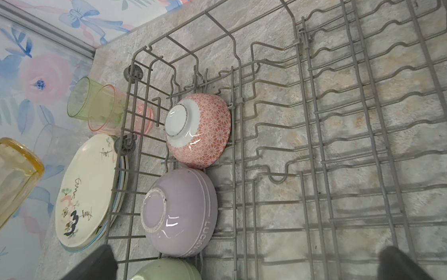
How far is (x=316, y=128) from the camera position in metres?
0.33

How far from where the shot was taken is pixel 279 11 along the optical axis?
0.41 meters

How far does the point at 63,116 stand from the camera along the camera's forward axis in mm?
822

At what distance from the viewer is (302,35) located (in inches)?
14.05

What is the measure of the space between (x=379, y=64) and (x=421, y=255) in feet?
0.62

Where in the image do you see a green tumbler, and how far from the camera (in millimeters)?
[85, 99], 549 millimeters

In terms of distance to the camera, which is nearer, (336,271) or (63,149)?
(336,271)

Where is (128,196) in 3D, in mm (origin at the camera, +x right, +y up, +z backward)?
(-175, -96, -541)

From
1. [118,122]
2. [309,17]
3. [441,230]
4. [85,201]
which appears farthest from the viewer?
[85,201]

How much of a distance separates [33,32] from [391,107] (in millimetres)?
886

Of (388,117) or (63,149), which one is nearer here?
(388,117)

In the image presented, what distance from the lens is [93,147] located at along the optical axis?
0.60 m

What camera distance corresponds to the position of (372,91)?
0.29 meters

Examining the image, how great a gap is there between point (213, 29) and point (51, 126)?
0.56 meters

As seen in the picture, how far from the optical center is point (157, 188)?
37.6cm

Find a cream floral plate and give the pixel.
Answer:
(87,191)

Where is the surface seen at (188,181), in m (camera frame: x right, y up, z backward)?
(-0.045, -0.050, -0.378)

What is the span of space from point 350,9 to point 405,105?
14.7 centimetres

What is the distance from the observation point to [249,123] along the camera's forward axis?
39.8 cm
